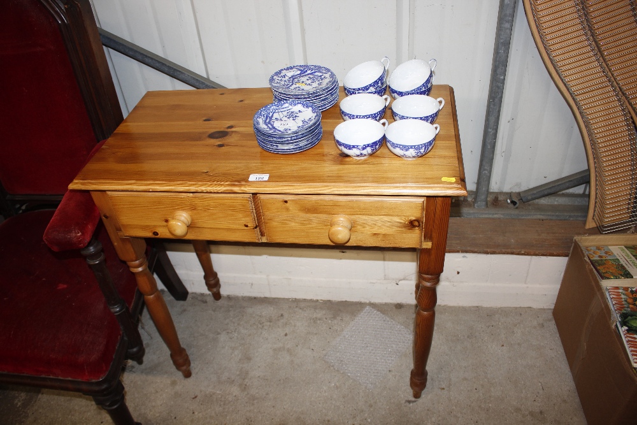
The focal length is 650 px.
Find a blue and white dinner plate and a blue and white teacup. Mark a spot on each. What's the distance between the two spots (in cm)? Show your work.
Blue and white dinner plate: at (306, 85), depth ≈ 158.2 cm
Blue and white teacup: at (417, 108), depth ≈ 146.2 cm
Gap across the image ≈ 26.3 cm
Depth gap = 158.2 - 146.2 = 12.0 cm
Straight-line distance = sqrt(gap across the image^2 + depth gap^2) = sqrt(26.3^2 + 12.0^2) = 28.9 cm
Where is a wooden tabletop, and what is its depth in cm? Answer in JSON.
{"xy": [235, 152], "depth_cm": 146.1}
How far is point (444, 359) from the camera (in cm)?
186.4
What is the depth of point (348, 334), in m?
1.964
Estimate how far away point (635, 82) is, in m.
1.560
